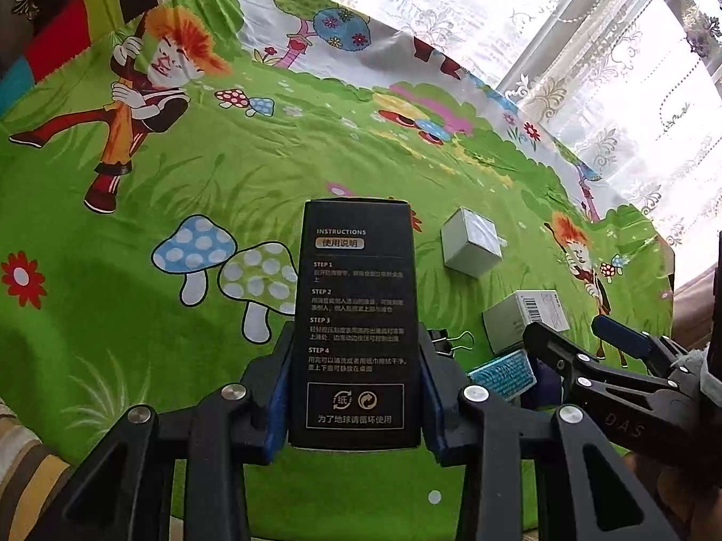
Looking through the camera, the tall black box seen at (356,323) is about 97 millimetres away.
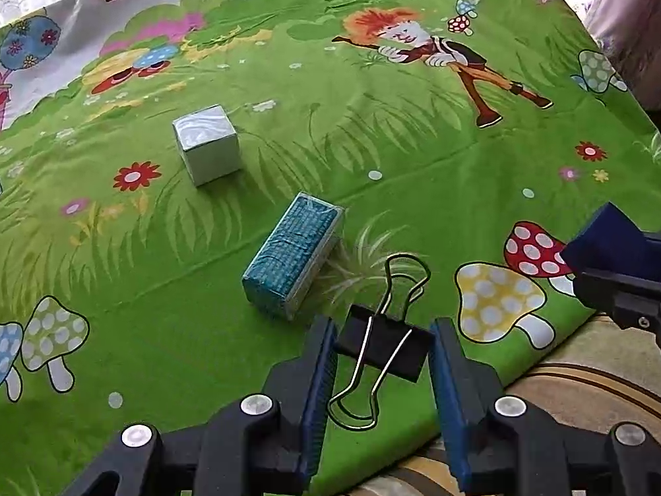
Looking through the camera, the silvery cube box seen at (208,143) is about 257 millimetres away.
